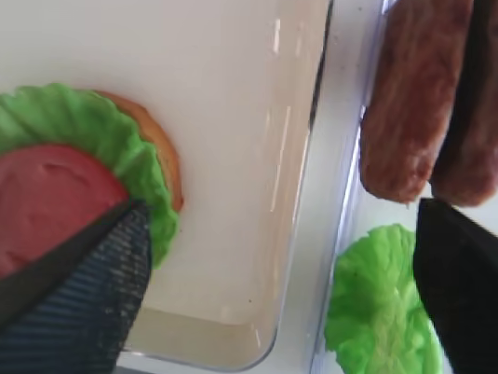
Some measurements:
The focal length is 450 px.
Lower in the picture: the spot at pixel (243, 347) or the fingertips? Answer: In the picture, the spot at pixel (243, 347) appears lower than the fingertips.
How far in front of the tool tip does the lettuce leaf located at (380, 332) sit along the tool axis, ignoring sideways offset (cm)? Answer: 7 cm.
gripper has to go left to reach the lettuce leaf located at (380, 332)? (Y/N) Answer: N.
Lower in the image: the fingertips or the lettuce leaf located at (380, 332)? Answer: In the image, the lettuce leaf located at (380, 332) appears lower than the fingertips.
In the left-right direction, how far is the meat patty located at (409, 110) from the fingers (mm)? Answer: Around 39 mm to the right.
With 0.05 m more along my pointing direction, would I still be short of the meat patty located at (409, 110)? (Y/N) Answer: N.
